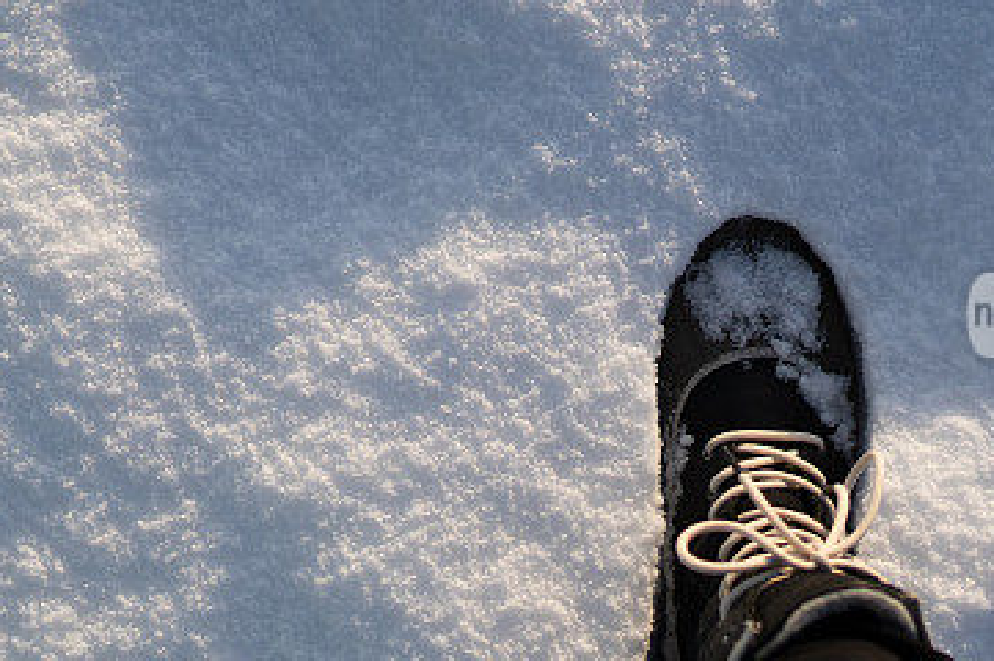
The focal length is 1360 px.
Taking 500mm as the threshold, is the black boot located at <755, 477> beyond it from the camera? Yes
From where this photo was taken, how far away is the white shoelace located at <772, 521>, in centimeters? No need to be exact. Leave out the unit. 69
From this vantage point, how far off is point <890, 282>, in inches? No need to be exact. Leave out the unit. 29
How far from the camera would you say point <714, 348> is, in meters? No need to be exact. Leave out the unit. 0.74
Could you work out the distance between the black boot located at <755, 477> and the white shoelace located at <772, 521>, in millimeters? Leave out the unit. 31
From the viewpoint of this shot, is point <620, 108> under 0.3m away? No
